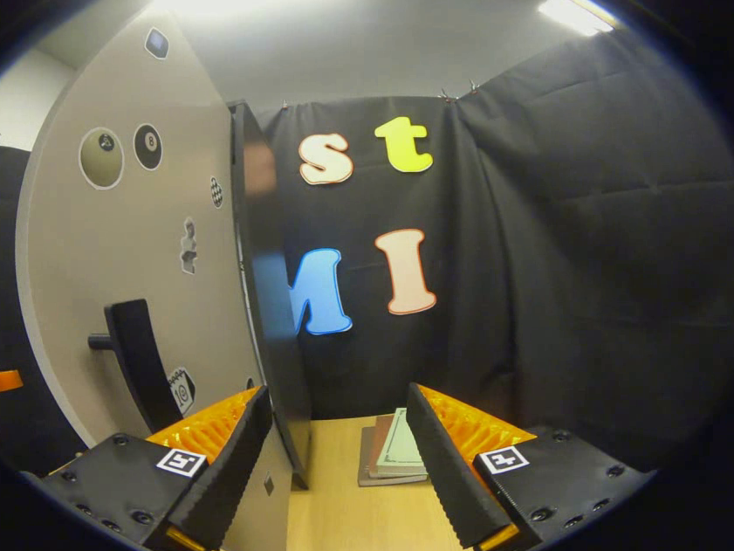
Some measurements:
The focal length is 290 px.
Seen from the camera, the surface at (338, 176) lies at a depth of 917 mm.
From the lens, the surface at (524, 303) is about 777 mm away.
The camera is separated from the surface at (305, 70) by 950 mm.
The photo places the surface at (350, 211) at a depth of 922 mm.
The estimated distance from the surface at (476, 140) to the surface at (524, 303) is 713 mm.
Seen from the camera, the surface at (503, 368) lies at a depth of 858 mm.
